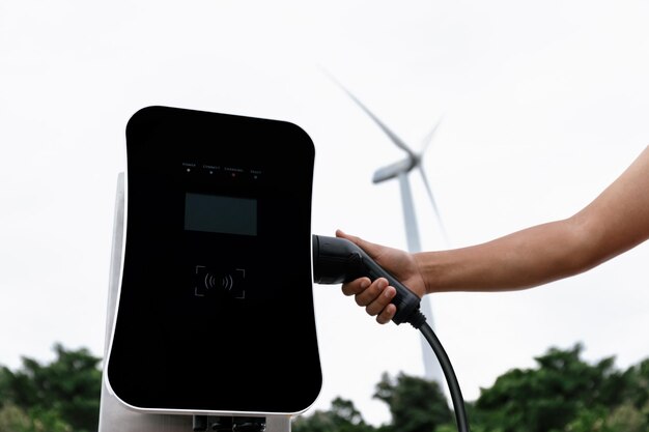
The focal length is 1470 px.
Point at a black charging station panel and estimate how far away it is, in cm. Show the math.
Location: (217, 266)
Edge pixels: (215, 113), (217, 409)
Size in the image = √((217 − 215)² + (409 − 113)²) = 296 px
True size ≈ 40.3 cm
Depth = focal length × true size ÷ size in the image = 1470 × 40.3 ÷ 296 = 200.1 cm
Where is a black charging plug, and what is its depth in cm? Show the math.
Location: (359, 265)
Edge pixels: (312, 242), (425, 317)
Size in the image = √((425 − 312)² + (317 − 242)²) = 136 px
True size ≈ 20.2 cm
Depth = focal length × true size ÷ size in the image = 1470 × 20.2 ÷ 136 = 218.3 cm
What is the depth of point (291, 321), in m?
2.007
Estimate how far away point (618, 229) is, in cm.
262.5
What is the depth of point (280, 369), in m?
1.988
